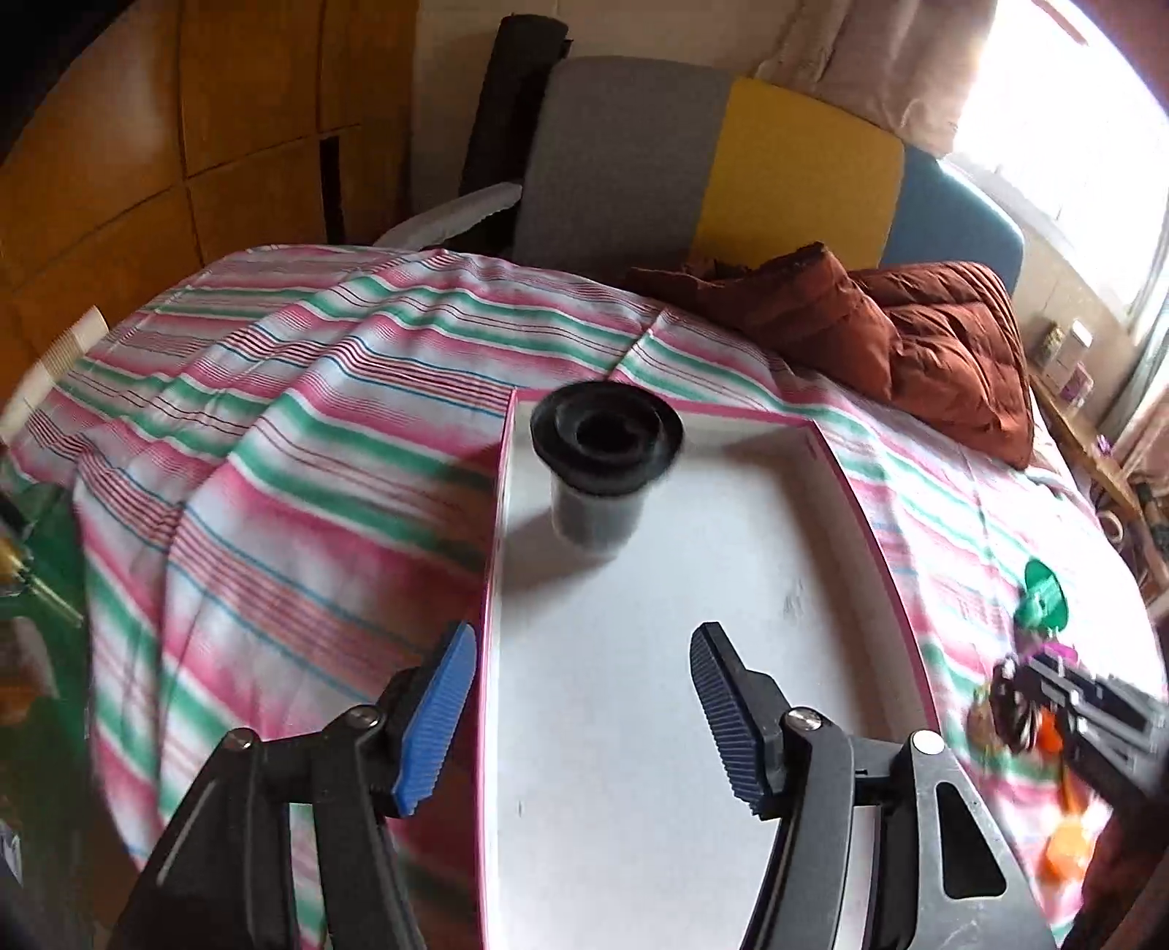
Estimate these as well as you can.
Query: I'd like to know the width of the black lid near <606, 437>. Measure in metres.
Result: 0.057 m
